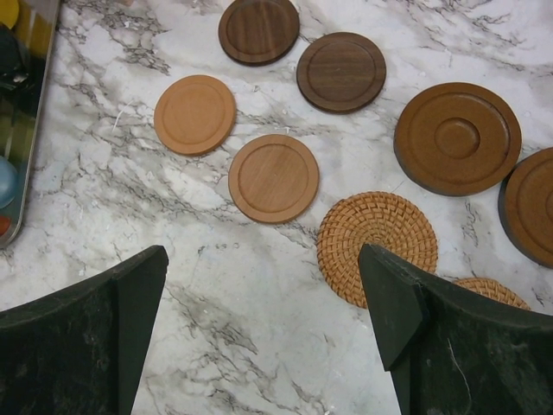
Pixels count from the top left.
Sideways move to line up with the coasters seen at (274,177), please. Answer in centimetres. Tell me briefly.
It comes to 0.6 centimeters right.
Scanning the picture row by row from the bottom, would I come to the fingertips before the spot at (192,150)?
Yes.
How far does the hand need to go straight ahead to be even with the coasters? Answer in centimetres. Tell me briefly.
15.5 centimeters forward.
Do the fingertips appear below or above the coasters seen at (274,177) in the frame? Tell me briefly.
In the frame, the fingertips are below the coasters seen at (274,177).
